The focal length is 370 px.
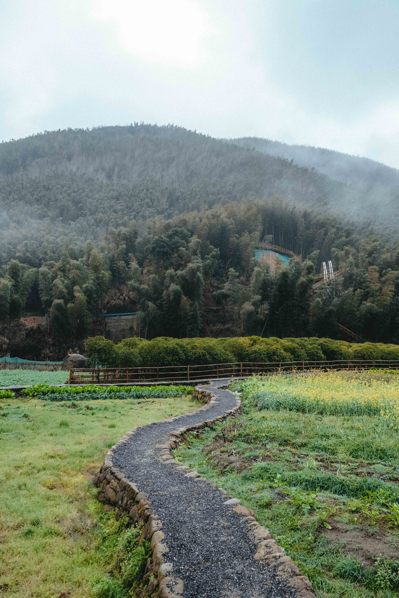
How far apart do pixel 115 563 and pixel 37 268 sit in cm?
4574

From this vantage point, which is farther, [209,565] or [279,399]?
[279,399]

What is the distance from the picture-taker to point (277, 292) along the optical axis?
3647 cm

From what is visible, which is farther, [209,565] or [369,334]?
[369,334]

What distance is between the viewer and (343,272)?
136 feet

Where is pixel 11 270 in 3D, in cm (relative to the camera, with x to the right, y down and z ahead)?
(-2033, -310, 3944)

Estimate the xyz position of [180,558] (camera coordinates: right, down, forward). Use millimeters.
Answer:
(-161, 2232, 3141)

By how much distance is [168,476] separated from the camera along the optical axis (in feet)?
17.0

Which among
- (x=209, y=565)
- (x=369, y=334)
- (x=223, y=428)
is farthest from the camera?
(x=369, y=334)

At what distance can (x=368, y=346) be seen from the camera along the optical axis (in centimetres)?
2623

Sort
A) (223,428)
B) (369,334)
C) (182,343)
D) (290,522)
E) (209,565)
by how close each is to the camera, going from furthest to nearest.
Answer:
1. (369,334)
2. (182,343)
3. (223,428)
4. (290,522)
5. (209,565)

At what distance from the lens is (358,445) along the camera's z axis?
5.91 metres

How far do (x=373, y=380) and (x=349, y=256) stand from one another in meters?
33.9

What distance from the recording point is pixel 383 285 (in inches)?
1449

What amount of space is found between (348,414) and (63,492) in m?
6.42

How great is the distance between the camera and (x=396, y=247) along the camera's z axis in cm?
4269

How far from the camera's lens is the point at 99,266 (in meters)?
42.5

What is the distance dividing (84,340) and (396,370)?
28.3m

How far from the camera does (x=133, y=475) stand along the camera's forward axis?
523 cm

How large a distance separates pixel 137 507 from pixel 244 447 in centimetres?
277

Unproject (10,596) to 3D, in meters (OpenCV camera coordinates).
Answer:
(-1.57, 2.48, 3.04)

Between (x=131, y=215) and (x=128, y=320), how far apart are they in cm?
3613

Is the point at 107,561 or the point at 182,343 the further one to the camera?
the point at 182,343
